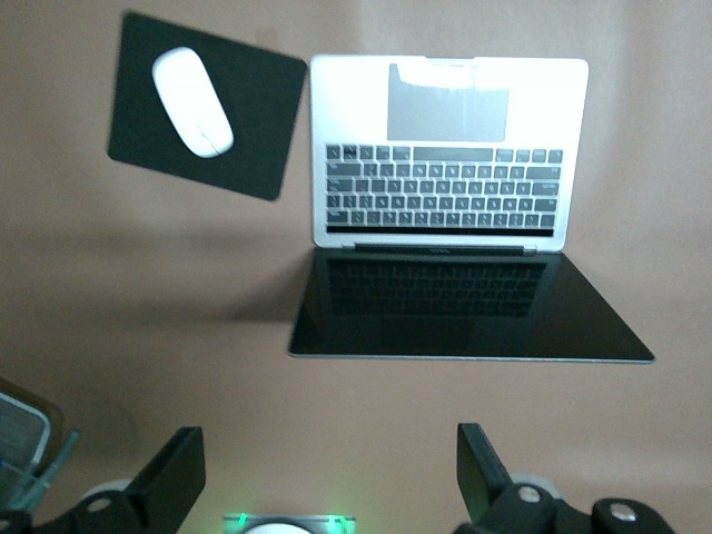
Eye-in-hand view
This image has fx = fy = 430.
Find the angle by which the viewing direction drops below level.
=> about 75°
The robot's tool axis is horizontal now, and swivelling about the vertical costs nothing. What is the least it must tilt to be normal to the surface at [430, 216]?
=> about 90°
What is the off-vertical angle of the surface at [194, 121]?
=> about 85°
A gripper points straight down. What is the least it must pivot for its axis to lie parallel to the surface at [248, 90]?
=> about 90°
